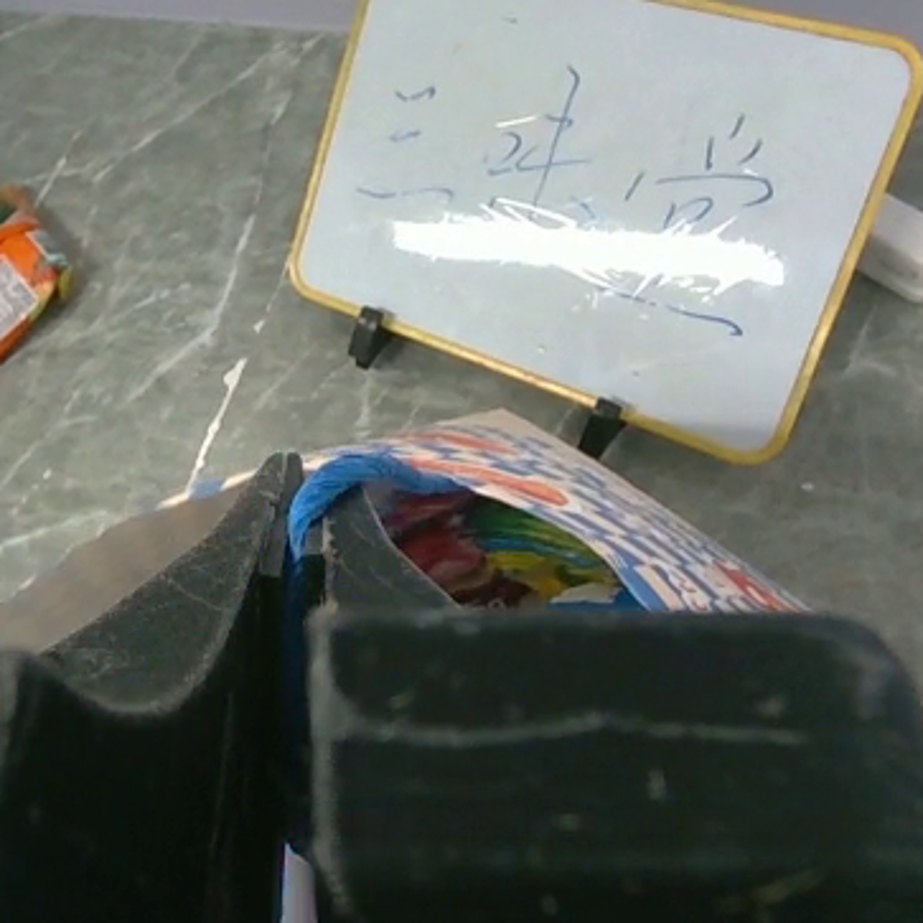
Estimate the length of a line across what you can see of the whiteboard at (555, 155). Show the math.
True size ≈ 29.7 cm
Endpoints: (338, 76), (852, 263)
Size in the image = √((852 - 338)² + (263 - 76)²) = 547 px
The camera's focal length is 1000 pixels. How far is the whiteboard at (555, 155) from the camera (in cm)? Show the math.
Depth = focal length × true size / size in the image = 1000 × 29.7 / 547 = 54.3 cm
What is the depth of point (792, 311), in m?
0.479
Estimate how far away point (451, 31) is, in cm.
55.5
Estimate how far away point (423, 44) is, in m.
0.563
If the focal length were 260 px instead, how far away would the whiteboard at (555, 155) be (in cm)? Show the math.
Depth = focal length × true size / size in the image = 260 × 29.7 / 547 = 14.1 cm
